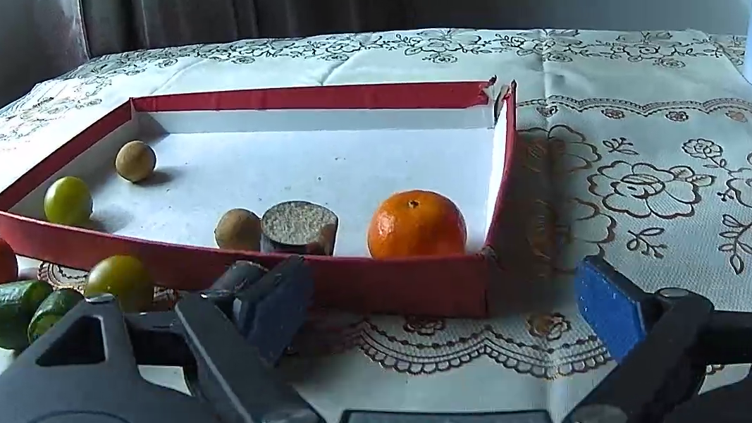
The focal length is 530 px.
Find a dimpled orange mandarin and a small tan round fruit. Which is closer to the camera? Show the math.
Dimpled orange mandarin: pixel (418, 225), depth ~ 22.1 cm
Small tan round fruit: pixel (238, 229), depth ~ 24.3 cm
Depths: 22.1 < 24.3
Closer: dimpled orange mandarin
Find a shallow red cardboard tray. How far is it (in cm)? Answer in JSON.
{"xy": [380, 285], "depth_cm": 20.7}
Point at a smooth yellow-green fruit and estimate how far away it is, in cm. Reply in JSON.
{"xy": [68, 200], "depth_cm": 26.3}
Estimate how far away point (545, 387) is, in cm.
17.7
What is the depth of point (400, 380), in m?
0.185
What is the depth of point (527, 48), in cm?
56.4
